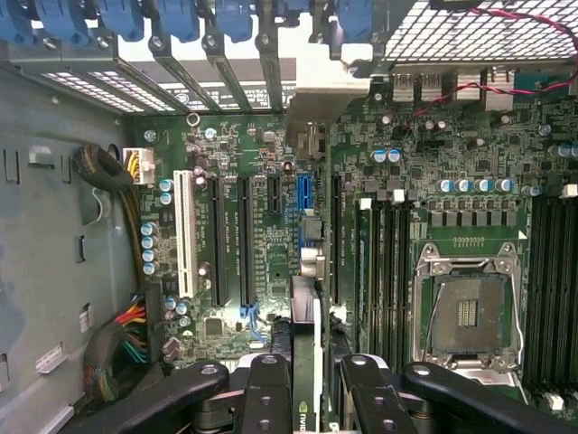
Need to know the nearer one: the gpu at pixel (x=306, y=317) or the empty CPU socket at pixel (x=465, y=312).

The gpu

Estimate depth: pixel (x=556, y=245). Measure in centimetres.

24.9 centimetres

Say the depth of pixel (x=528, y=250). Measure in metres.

0.250 metres

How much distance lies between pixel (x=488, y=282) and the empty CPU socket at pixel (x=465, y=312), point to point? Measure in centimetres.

2.7 centimetres

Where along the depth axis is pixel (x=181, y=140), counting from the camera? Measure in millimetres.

243 millimetres

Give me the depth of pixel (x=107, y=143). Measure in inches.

8.7 inches

